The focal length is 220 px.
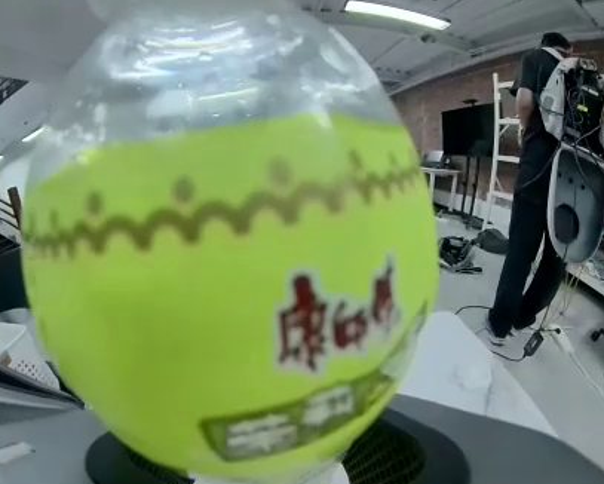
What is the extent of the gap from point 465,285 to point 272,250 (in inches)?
77.02

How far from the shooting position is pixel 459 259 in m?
1.79

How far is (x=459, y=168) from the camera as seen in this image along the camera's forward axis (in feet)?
11.07

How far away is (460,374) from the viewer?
1.320ft

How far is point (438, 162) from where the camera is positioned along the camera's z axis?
11.839 ft

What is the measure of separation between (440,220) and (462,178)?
0.92 metres

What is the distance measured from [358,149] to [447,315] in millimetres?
730

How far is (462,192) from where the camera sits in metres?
3.35

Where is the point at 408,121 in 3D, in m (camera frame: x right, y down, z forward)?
(2.396, -2.724, 4.665)

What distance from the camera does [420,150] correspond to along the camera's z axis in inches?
174.63

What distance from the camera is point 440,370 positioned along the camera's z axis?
1.389ft

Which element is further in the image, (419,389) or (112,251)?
(419,389)

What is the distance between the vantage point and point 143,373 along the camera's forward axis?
3.6cm

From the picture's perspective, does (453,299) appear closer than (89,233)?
No

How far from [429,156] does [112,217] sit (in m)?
4.83

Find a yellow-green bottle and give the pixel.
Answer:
(230, 276)

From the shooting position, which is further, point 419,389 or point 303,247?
point 419,389

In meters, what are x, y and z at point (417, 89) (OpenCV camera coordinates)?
(2.450, -3.216, 4.170)
